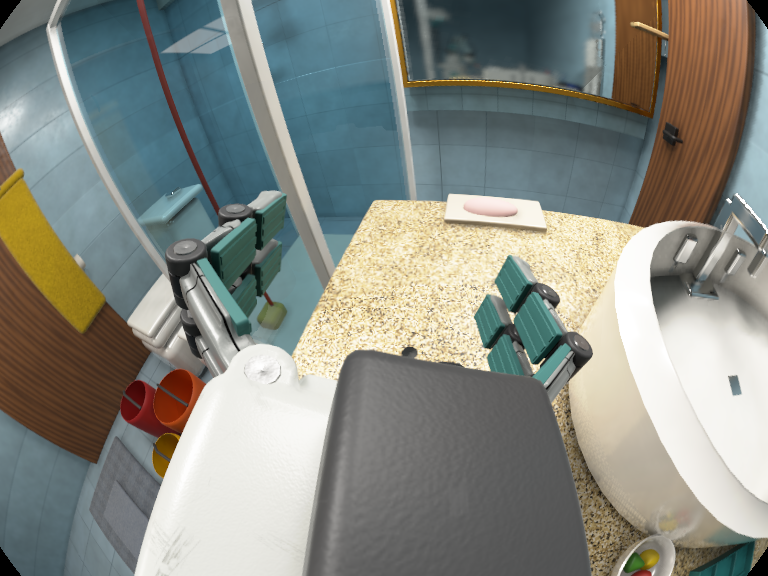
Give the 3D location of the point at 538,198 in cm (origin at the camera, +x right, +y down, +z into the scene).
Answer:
(107.2, -62.1, 166.5)

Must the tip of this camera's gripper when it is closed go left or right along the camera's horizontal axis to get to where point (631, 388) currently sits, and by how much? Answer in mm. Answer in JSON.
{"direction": "right", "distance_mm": 185}

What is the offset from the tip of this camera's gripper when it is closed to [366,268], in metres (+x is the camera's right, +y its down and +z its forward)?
(-0.033, -0.017, 0.309)

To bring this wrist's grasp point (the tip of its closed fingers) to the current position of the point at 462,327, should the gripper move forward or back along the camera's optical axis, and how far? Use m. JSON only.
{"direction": "forward", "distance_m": 0.204}

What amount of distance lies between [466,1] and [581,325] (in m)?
1.494

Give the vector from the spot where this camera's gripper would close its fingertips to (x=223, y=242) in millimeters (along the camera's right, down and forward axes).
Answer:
(-58, -1, -66)

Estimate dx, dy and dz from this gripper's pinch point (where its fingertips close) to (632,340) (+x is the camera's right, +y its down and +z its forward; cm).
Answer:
(19.6, 5.7, 1.0)

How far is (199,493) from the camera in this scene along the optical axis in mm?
27

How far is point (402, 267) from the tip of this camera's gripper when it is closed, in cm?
29.9

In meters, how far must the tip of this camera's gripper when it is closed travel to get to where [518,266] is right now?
0.068

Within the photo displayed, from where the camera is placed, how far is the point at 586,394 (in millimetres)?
213

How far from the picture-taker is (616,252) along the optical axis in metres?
0.393

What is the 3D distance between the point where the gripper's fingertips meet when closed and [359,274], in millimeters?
305

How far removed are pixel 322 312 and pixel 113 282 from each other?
6.702ft

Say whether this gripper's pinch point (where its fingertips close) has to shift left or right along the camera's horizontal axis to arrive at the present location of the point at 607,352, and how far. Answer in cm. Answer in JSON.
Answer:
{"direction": "right", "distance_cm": 19.3}

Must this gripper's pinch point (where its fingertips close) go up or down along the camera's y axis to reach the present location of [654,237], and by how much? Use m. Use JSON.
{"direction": "up", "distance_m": 0.047}

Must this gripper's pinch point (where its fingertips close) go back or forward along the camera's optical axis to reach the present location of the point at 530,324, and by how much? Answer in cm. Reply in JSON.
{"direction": "back", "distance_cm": 3.9}

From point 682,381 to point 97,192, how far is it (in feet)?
8.557

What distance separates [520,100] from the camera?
1151mm

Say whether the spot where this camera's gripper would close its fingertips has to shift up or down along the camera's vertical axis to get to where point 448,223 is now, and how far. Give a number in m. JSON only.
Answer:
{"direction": "up", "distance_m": 0.107}
